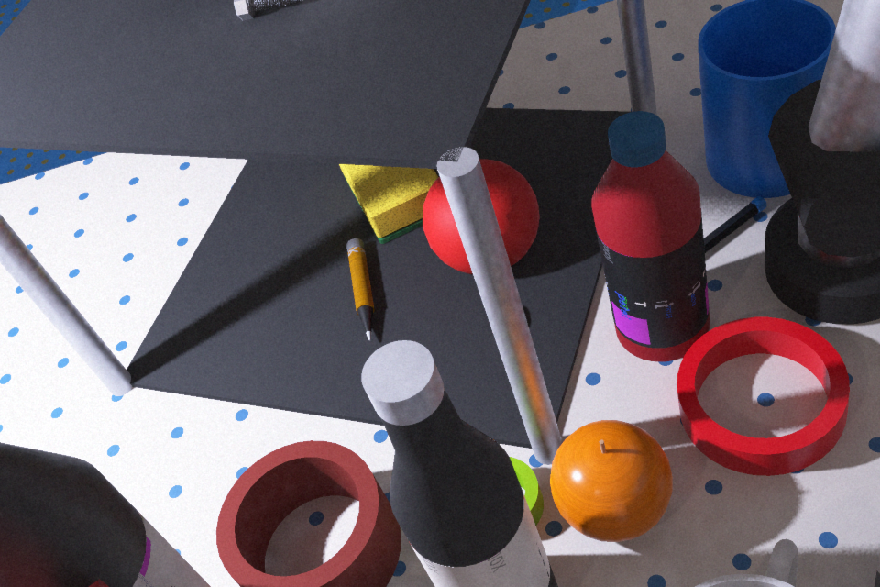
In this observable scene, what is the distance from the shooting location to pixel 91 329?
717mm

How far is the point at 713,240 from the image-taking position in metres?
0.706

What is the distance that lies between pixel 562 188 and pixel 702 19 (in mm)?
218

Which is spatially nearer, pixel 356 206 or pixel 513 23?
pixel 513 23

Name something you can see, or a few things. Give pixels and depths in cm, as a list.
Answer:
- bottle (451, 481): 44.7 cm

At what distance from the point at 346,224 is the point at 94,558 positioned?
404 mm

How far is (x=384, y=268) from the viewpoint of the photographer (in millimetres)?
769

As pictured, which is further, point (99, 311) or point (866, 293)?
point (99, 311)

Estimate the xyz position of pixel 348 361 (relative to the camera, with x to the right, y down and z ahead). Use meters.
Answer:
(-0.063, 0.047, 0.720)

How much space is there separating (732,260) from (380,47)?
30.4 centimetres

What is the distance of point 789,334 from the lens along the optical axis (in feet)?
2.051

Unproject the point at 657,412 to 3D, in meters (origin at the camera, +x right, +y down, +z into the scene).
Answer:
(0.134, 0.073, 0.641)

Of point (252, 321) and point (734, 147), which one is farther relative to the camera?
point (252, 321)

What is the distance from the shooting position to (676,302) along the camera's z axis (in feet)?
2.033

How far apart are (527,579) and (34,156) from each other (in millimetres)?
2297

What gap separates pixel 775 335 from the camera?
63.1cm

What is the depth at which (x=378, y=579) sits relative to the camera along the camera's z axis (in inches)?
23.62

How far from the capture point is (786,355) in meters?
0.641
